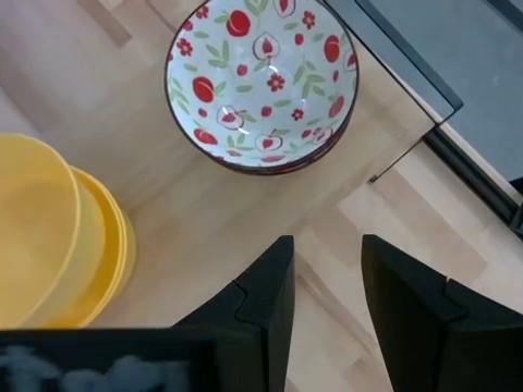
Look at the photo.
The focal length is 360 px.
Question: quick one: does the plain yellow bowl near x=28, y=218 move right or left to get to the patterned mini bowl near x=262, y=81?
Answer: Right.

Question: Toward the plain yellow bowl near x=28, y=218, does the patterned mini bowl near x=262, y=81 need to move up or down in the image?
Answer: Down.

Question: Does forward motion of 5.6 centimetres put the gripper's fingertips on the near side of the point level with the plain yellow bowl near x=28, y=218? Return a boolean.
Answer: True

